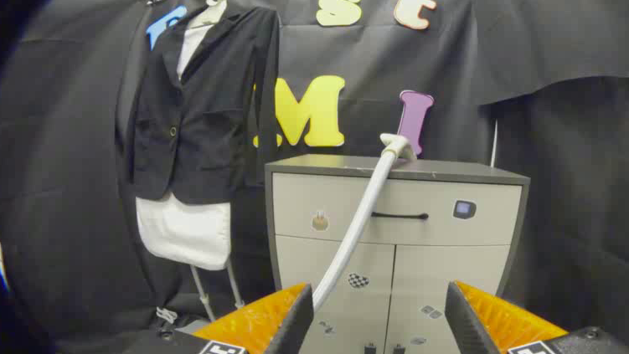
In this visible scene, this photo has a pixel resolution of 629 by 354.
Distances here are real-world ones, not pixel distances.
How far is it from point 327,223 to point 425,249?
0.202 metres

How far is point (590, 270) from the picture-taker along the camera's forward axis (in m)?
0.357

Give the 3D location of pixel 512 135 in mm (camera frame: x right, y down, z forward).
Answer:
(667, -172, 732)

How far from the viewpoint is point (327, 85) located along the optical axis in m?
1.003

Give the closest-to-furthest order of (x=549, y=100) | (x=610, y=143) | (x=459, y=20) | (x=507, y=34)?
(x=610, y=143) < (x=549, y=100) < (x=507, y=34) < (x=459, y=20)

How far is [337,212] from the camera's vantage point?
0.503 metres

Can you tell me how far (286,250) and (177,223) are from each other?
0.307m

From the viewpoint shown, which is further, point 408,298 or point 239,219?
point 239,219

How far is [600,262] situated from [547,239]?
8.74 inches

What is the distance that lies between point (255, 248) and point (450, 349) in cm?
91.5

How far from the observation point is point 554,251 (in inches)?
20.02

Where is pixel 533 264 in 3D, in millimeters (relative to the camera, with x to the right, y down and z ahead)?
(674, 328, 601)

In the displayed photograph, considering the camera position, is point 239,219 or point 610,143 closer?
point 610,143

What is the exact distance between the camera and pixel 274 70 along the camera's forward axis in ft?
2.184

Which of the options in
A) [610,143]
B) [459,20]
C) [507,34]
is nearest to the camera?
[610,143]

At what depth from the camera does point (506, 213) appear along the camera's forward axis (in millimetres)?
410

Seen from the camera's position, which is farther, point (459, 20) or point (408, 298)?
point (459, 20)

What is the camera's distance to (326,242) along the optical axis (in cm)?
51.7

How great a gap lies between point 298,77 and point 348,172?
27.93 inches

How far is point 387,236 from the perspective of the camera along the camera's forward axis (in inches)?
19.67

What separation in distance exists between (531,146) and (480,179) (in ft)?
1.431

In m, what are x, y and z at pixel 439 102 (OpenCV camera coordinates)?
(0.467, -0.340, 0.929)

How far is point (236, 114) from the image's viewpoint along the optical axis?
621mm
